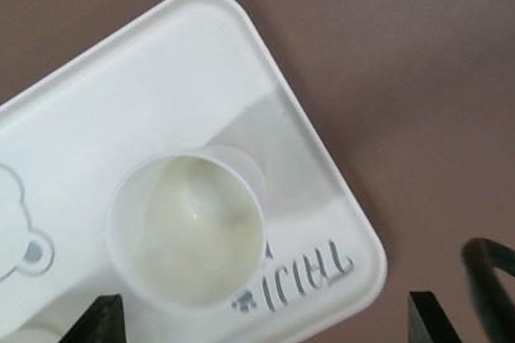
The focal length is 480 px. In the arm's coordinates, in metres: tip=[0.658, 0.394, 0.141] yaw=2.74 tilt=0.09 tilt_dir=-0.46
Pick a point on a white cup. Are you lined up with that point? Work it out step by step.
White cup: pixel (185, 231)
Going straight down, the gripper lands at: (297, 194)
Offset right in the picture ≈ -0.067 m
Offset up in the picture ≈ -0.019 m
Picture right, in the arm's axes = (cos(yaw), sin(yaw)) = (cos(2.74), sin(2.74)) = (-0.920, 0.391)
Picture up, in the arm's axes = (-sin(yaw), cos(yaw)) = (-0.391, -0.920)
Move = offset right × picture right + offset up × picture up = -0.067 × (-0.920, 0.391) + (-0.019) × (-0.391, -0.920) = (0.069, -0.009) m
New position = tip + move = (0.658, 0.394) + (0.069, -0.009) = (0.727, 0.385) m
Length of the move = √(0.069² + (-0.009)²) = 0.070 m
Lined up (within 0.02 m)? 0.070 ≥ 0.02, so no
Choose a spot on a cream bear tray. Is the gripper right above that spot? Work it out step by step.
Cream bear tray: pixel (1, 260)
Going straight down, the gripper lands at: (297, 194)
Offset right in the picture ≈ -0.201 m
Offset up in the picture ≈ -0.047 m
Picture right, in the arm's axes = (cos(yaw), sin(yaw)) = (cos(2.74), sin(2.74)) = (-0.920, 0.391)
Picture up, in the arm's axes = (-sin(yaw), cos(yaw)) = (-0.391, -0.920)
Move = offset right × picture right + offset up × picture up = -0.201 × (-0.920, 0.391) + (-0.047) × (-0.391, -0.920) = (0.203, -0.035) m
New position = tip + move = (0.658, 0.394) + (0.203, -0.035) = (0.861, 0.359) m
Length of the move = √(0.203² + (-0.035)²) = 0.206 m
Lined up (within 0.02 m)? 0.206 ≥ 0.02, so no
